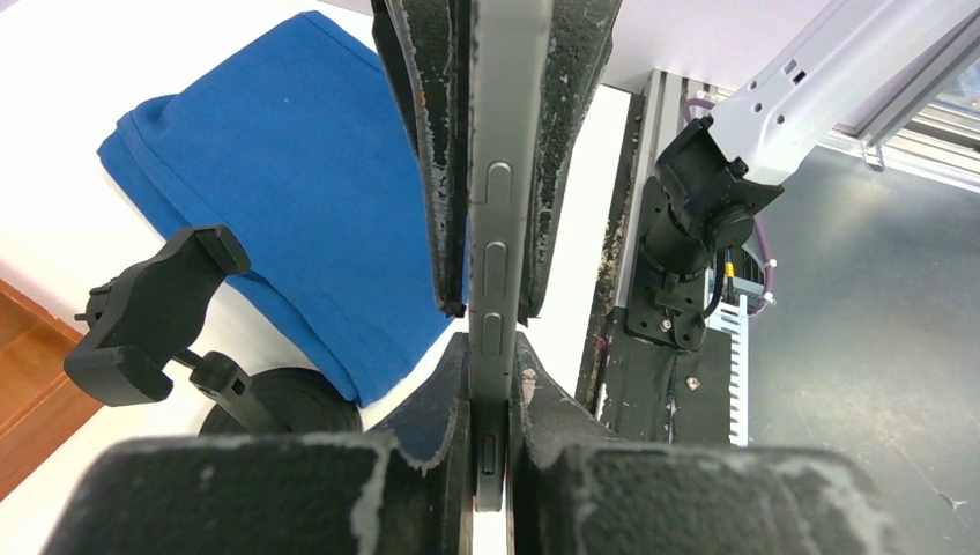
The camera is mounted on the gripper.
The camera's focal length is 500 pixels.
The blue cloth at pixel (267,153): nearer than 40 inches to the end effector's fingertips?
yes
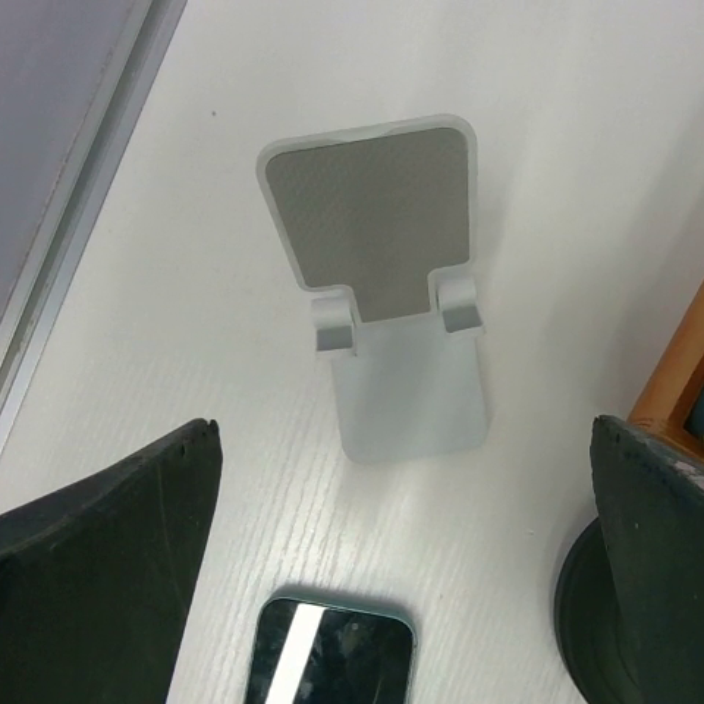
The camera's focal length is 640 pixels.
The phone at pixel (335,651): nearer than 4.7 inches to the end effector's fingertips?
no
